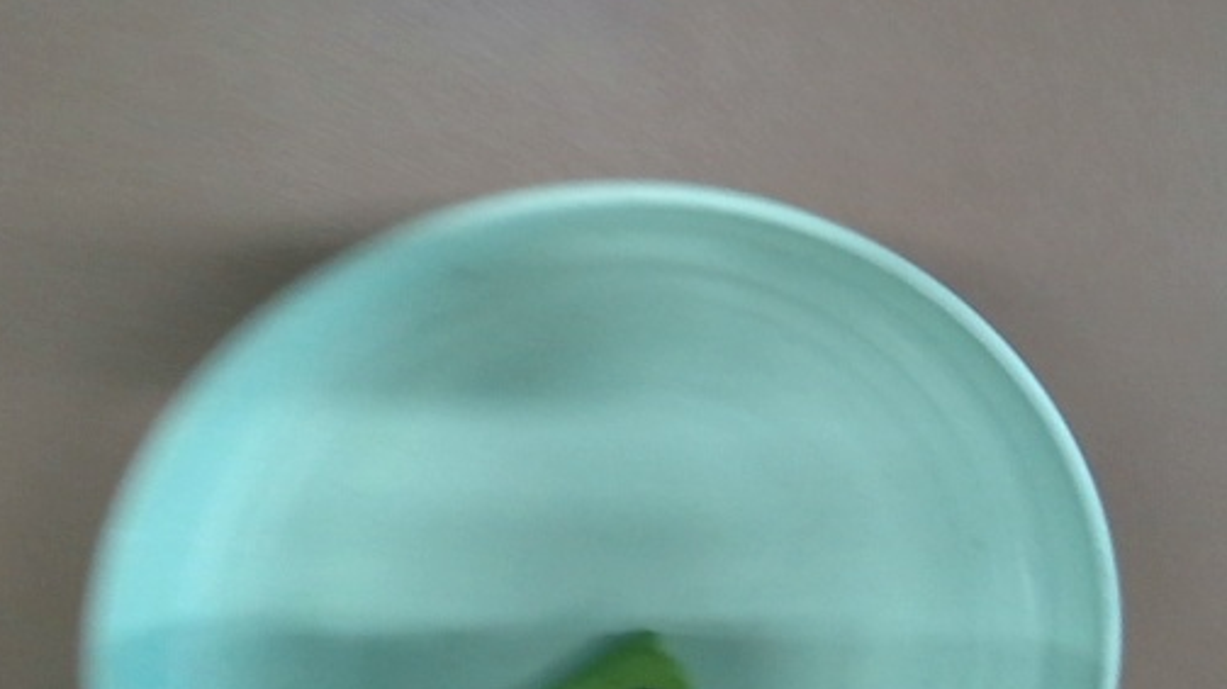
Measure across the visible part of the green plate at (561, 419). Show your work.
True span: about 19.3 cm
Edges: (93, 594), (1116, 594)
Span in pixels = 1116 - 93 = 1023 px
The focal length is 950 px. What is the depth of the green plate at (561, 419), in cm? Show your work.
Distance from the camera = focal length * true span / span in pixels = 950 * 19.3 / 1023 = 17.9 cm
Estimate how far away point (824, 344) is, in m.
0.187
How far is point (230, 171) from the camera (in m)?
0.178
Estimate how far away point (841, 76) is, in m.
0.185
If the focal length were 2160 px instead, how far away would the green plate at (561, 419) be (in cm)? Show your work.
Distance from the camera = focal length * true span / span in pixels = 2160 * 19.3 / 1023 = 40.8 cm
